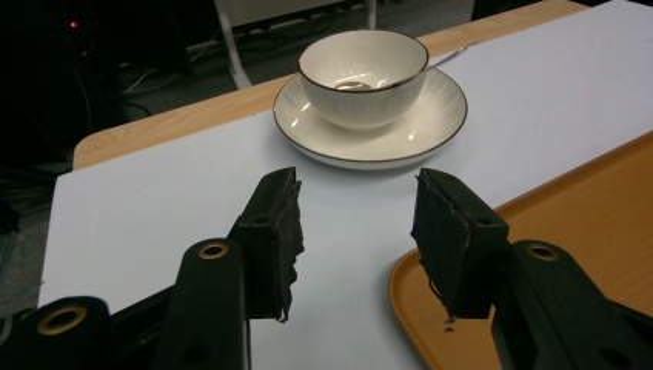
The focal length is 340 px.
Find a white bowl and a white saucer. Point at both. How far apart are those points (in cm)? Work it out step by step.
White bowl: at (378, 57), depth ≈ 33.6 cm
White saucer: at (393, 147), depth ≈ 31.0 cm
Difference in the image plane ≈ 9.4 cm
Depth difference = 33.6 - 31.0 = 2.6 cm
Straight-line distance = √(difference in the image plane² + depth difference²) = √(9.4² + 2.6²) = 9.8 cm
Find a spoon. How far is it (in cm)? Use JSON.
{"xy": [455, 54], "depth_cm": 43.6}
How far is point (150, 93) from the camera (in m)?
1.702
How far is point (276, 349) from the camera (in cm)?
20.1
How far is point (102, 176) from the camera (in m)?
0.320
